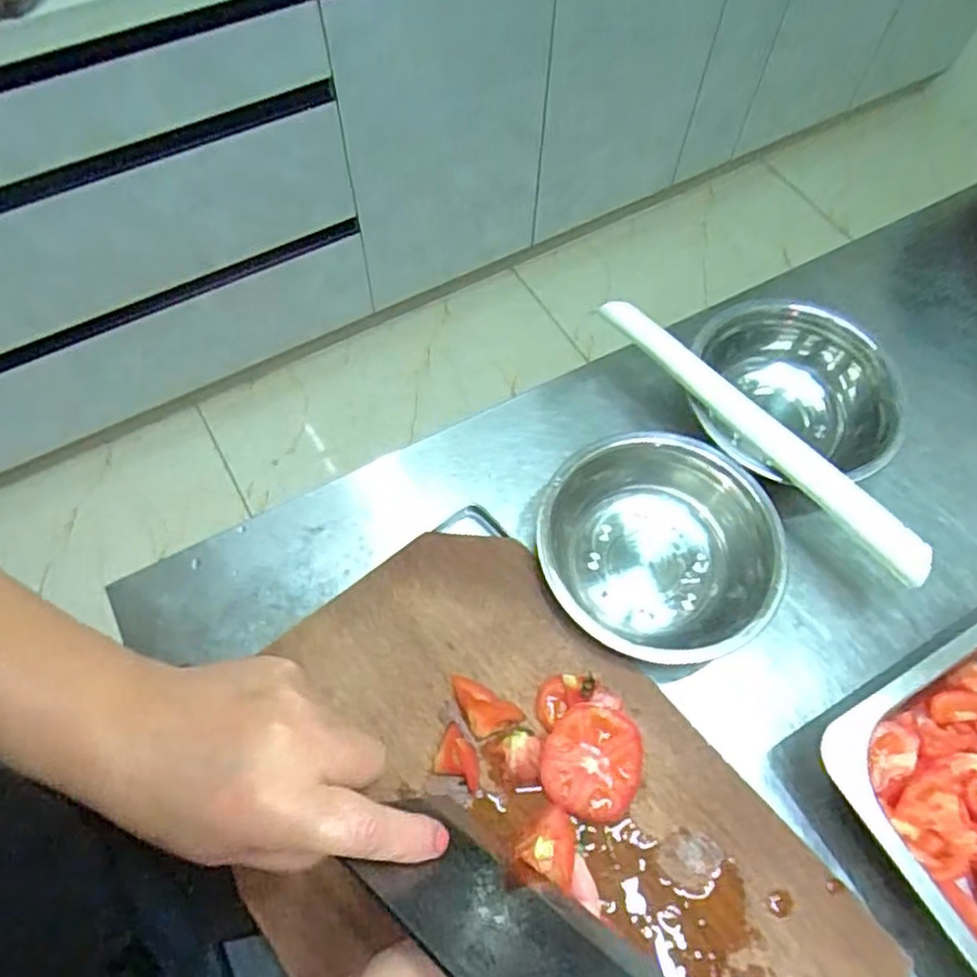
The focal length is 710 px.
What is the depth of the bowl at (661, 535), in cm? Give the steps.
Edges: (535, 548), (786, 548)
True span ≈ 18.7 cm
Apparent span = 786 - 535 = 251 px
Distance = focal length * true span / apparent span = 710 * 18.7 / 251 = 52.9 cm
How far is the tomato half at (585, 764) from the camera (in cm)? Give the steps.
Edges: (592, 704), (592, 824)
True span ≈ 7.6 cm
Apparent span = 824 - 704 = 120 px
Distance = focal length * true span / apparent span = 710 * 7.6 / 120 = 45.0 cm
